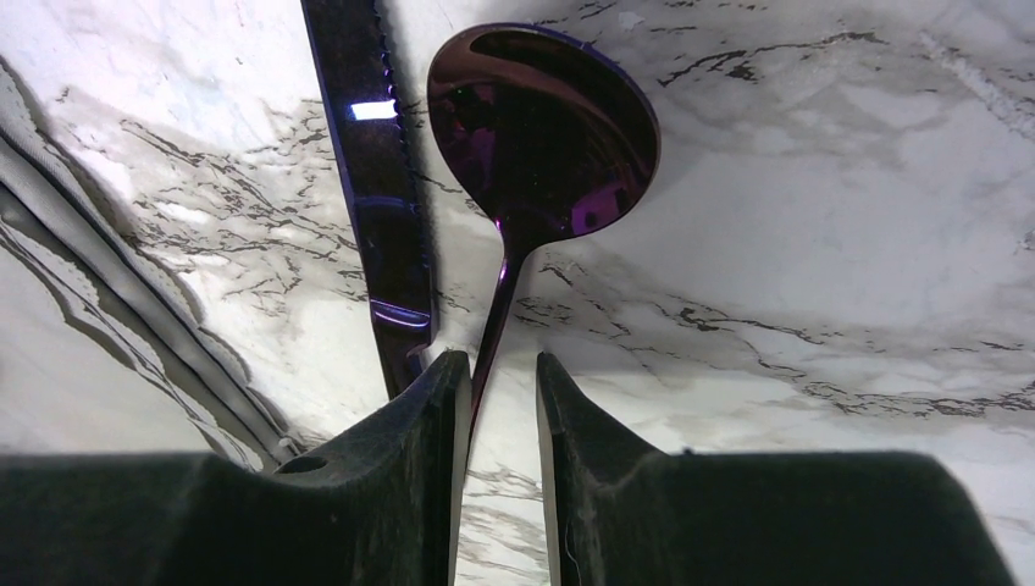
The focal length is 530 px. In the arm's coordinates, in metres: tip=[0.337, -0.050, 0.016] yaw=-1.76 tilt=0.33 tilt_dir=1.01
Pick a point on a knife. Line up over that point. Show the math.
Knife: at (367, 198)
Going straight down, the gripper lands at: (507, 352)
Error right in the picture ≈ -0.029 m
Error up in the picture ≈ 0.050 m
Picture right, in the arm's axes = (cos(yaw), sin(yaw)) = (cos(-1.76), sin(-1.76)) = (-0.188, -0.982)
Picture up, in the arm's axes = (-sin(yaw), cos(yaw)) = (0.982, -0.188)
Move = error right * picture right + error up * picture up = -0.029 * (-0.188, -0.982) + 0.050 * (0.982, -0.188) = (0.055, 0.019) m
Target = tip + move = (0.337, -0.050) + (0.055, 0.019) = (0.392, -0.031) m
Length of the move = sqrt(0.055^2 + 0.019^2) = 0.058 m
Lined up to begin with (within 0.02 m)? 0.058 >= 0.02, so no
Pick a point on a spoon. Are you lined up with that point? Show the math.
Spoon: at (544, 122)
Going straight down, the gripper lands at: (507, 352)
Error right in the picture ≈ 0.013 m
Error up in the picture ≈ 0.076 m
Picture right, in the arm's axes = (cos(yaw), sin(yaw)) = (cos(-1.76), sin(-1.76)) = (-0.188, -0.982)
Picture up, in the arm's axes = (-sin(yaw), cos(yaw)) = (0.982, -0.188)
Move = error right * picture right + error up * picture up = 0.013 * (-0.188, -0.982) + 0.076 * (0.982, -0.188) = (0.072, -0.027) m
Target = tip + move = (0.337, -0.050) + (0.072, -0.027) = (0.409, -0.077) m
Length of the move = sqrt(0.072^2 + (-0.027)^2) = 0.077 m
Lined up (within 0.02 m)? 0.077 >= 0.02, so no
